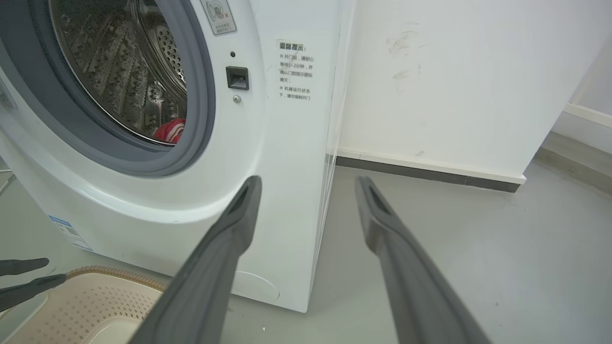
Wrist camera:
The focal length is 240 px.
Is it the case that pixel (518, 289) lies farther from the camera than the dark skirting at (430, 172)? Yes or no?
no

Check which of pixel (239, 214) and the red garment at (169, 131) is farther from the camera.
the red garment at (169, 131)

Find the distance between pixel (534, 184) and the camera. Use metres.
0.88 m

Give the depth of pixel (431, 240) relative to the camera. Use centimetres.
67 cm

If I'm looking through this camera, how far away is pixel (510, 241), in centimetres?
67 cm

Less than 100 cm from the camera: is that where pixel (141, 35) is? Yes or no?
yes

